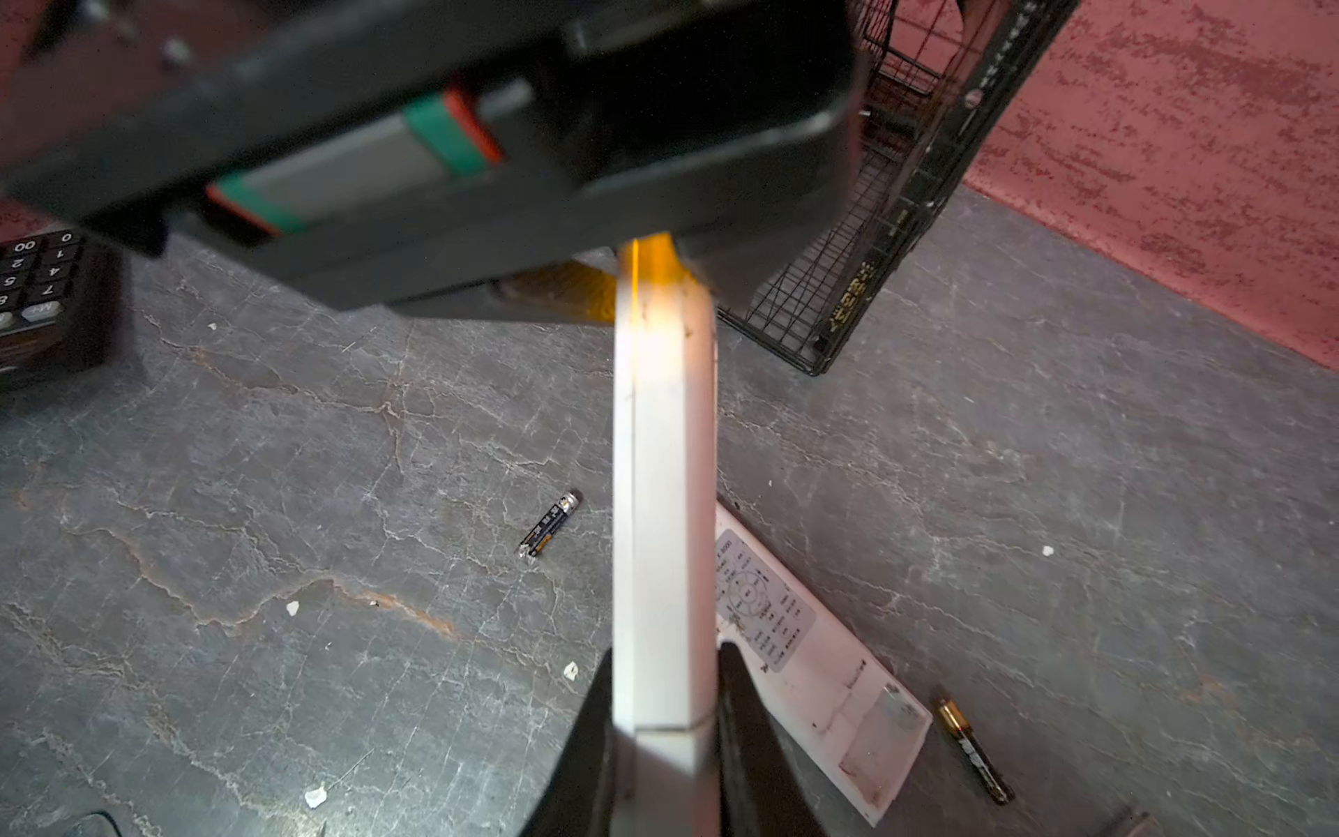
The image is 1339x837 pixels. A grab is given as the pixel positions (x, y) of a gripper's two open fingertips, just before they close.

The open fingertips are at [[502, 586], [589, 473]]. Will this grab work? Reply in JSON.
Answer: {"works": true}

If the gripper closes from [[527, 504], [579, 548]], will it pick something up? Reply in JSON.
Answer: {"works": true}

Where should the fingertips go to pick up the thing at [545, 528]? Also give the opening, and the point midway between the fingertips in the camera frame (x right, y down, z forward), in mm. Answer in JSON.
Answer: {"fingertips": [[529, 509], [570, 547]], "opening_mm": 32, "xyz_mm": [-62, 63, 263]}

